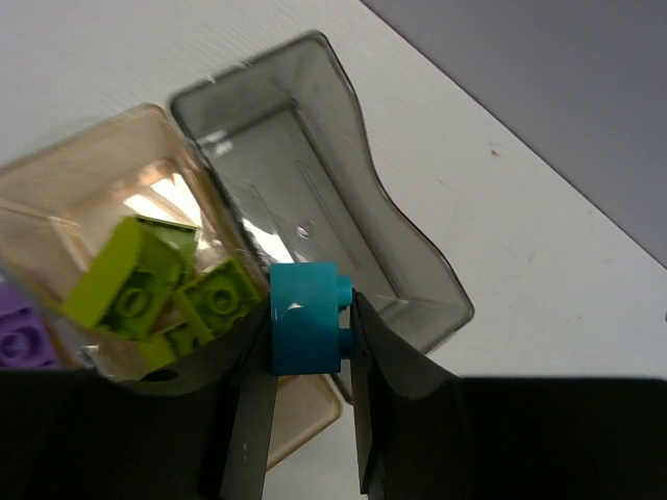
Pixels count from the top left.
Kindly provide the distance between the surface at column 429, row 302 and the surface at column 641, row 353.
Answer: Roughly 21.6 cm.
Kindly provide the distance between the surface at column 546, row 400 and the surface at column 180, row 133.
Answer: Roughly 17.2 cm.
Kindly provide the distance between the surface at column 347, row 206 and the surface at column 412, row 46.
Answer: Roughly 12.0 cm.
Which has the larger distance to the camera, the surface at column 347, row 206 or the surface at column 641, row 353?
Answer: The surface at column 641, row 353.
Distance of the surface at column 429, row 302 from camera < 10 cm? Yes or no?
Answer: No.
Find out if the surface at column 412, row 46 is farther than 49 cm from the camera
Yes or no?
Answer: No.
